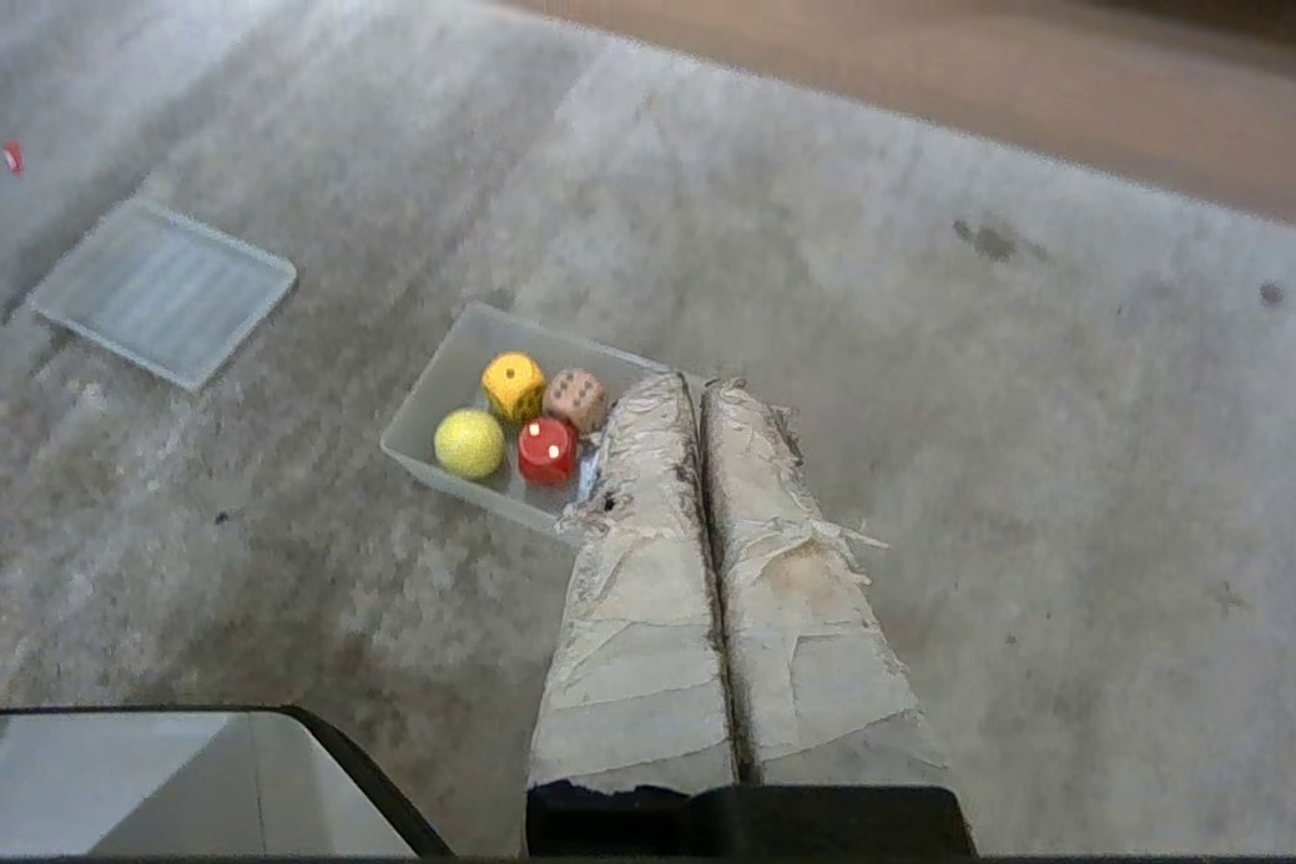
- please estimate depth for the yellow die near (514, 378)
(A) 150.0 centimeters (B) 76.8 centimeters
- B
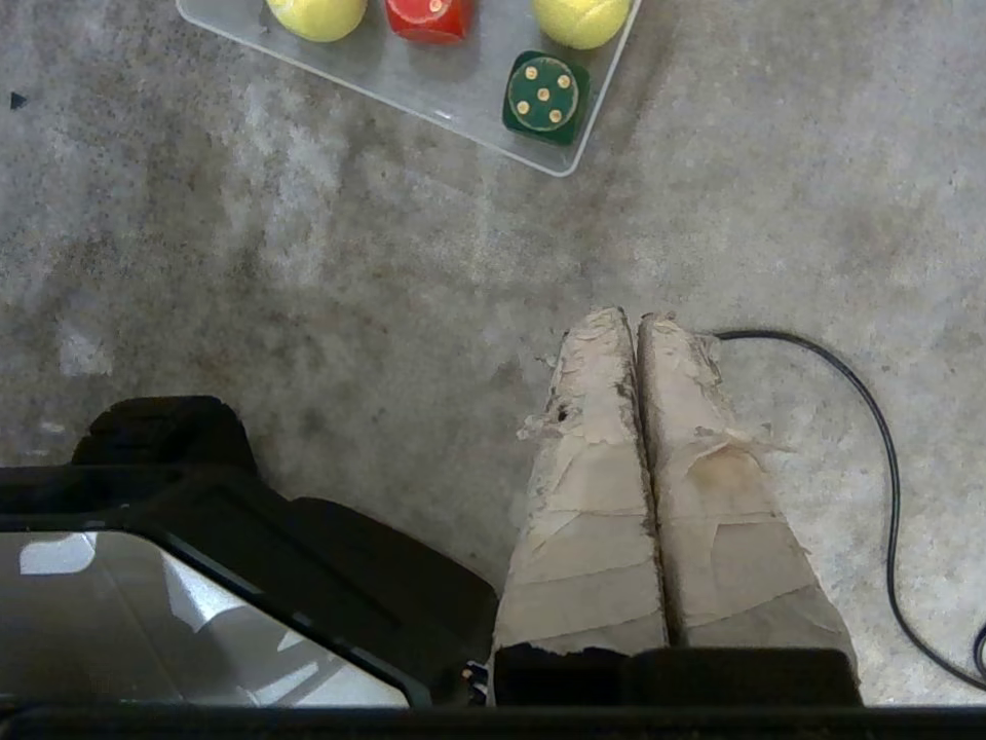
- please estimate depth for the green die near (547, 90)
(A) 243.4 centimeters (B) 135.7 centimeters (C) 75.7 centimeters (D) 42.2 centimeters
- D
